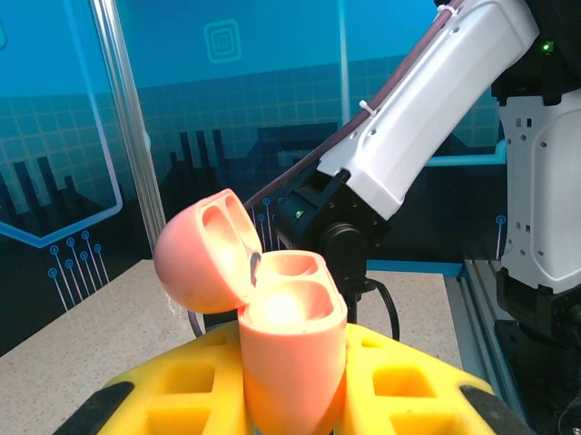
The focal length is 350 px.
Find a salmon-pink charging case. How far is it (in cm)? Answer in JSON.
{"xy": [287, 299], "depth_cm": 7.5}
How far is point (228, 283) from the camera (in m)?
0.060
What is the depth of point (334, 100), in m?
0.697
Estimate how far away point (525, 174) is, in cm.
32.8
